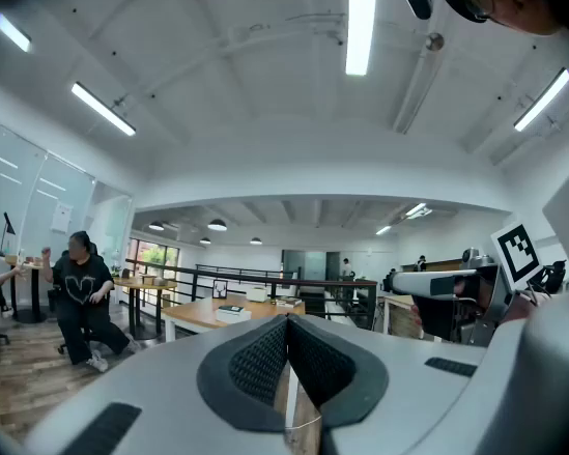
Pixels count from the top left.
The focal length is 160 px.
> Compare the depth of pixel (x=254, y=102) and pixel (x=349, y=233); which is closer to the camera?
Pixel (x=254, y=102).
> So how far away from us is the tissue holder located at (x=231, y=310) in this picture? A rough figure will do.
3 feet.
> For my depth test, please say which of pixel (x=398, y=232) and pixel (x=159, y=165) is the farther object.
Pixel (x=398, y=232).
